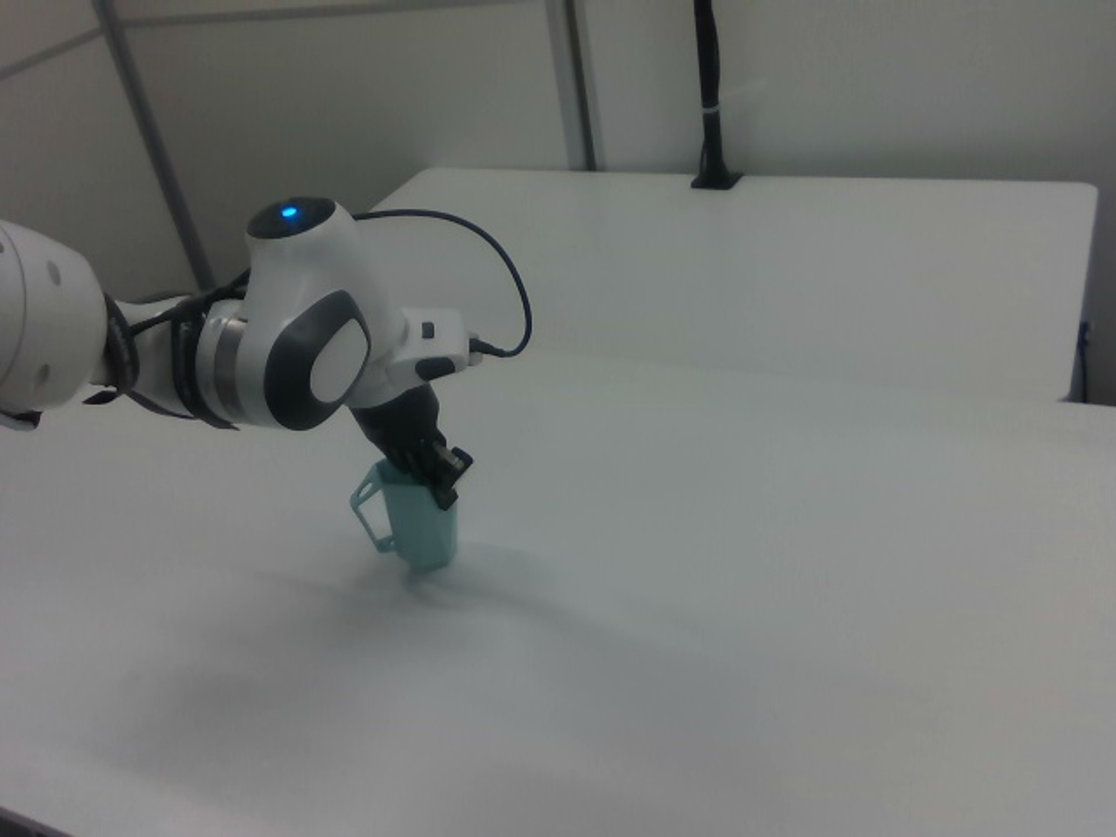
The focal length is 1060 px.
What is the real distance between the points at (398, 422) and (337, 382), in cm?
13.5
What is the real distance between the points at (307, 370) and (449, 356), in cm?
14.8
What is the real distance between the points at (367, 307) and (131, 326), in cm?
17.3
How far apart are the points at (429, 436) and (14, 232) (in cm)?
43.6
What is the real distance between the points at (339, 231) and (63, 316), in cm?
26.2
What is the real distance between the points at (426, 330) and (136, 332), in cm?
23.1
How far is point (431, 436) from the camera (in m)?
0.950
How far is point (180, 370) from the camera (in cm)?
78.5
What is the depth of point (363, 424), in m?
0.930
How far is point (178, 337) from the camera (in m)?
0.789
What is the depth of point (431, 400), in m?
0.942
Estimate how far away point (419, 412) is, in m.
0.928
